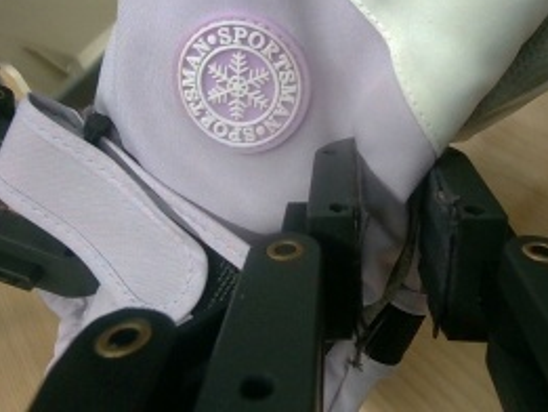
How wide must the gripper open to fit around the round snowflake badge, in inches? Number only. 1.0
